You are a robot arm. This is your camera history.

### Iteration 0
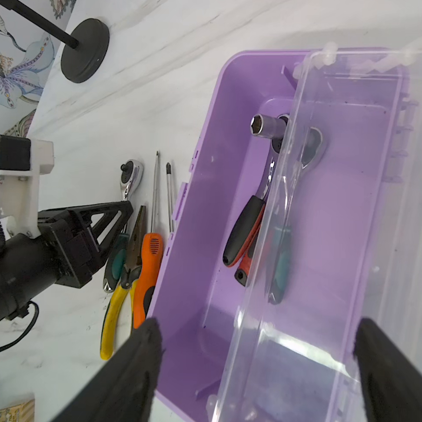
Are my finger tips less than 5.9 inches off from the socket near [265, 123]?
no

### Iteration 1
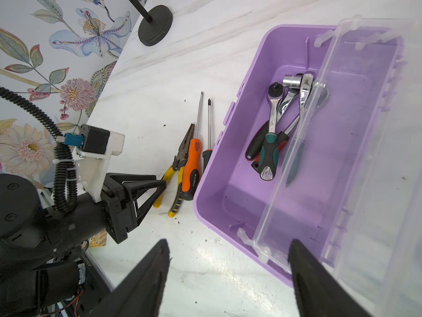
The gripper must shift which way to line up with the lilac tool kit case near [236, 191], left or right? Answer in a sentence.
The lilac tool kit case near [236, 191] lies to the gripper's right.
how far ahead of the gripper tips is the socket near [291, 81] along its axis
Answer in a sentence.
The axial distance from the jaws to the socket near [291, 81] is 8.1 inches.
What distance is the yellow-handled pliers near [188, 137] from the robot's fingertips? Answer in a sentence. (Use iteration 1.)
The Euclidean distance from the gripper fingertips to the yellow-handled pliers near [188, 137] is 10.5 inches.
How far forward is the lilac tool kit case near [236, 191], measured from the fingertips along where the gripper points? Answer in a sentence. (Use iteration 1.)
In the gripper's forward direction, the gap from the tips to the lilac tool kit case near [236, 191] measures 6.5 inches.
